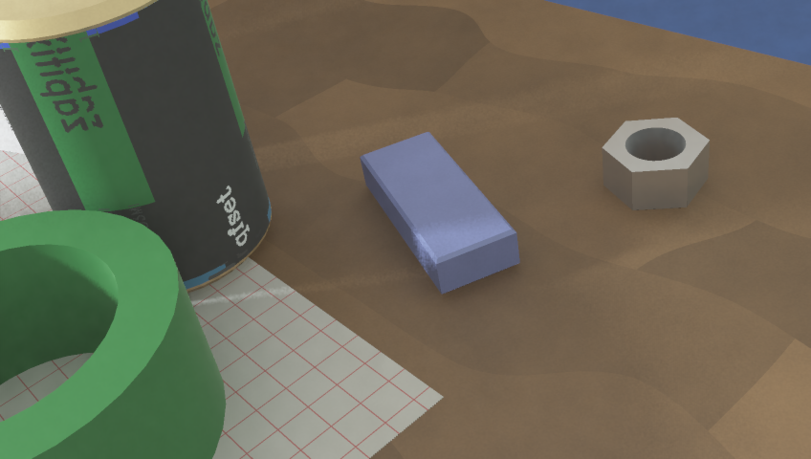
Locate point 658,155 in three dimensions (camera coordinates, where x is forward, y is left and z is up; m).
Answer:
(0.349, -0.094, 0.027)

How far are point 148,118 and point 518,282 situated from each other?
5.12 inches

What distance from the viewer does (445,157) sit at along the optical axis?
0.351 metres

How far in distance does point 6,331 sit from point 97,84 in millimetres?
90

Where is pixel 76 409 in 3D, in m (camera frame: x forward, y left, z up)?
(0.233, 0.081, -0.044)

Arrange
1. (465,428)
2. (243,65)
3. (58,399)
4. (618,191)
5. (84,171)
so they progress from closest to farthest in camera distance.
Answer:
(58,399)
(465,428)
(84,171)
(618,191)
(243,65)

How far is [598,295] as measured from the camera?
304 mm

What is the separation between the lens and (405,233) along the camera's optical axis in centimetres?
33.5

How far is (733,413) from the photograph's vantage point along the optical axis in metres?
0.260

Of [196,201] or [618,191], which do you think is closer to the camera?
[196,201]

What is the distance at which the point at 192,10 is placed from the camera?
0.965 ft

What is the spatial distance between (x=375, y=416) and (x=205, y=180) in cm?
9.9

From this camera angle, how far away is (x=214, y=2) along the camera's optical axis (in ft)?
1.761

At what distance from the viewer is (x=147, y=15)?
0.278 m

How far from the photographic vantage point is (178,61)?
292 mm

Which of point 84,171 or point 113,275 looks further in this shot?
point 84,171

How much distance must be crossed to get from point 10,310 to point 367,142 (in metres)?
0.157
